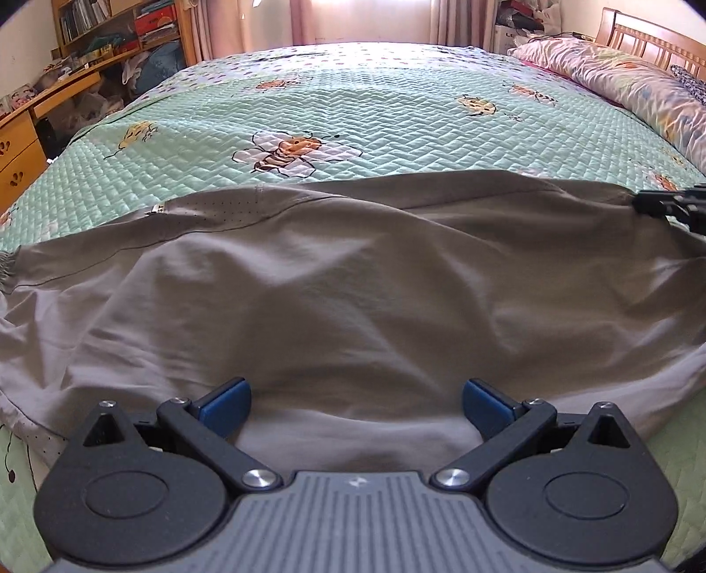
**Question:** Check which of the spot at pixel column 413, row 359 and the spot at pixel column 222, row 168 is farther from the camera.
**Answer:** the spot at pixel column 222, row 168

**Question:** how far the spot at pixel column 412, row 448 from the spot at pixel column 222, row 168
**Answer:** approx. 31.6 cm

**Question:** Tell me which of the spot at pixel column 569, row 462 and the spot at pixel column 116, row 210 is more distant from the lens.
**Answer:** the spot at pixel column 116, row 210

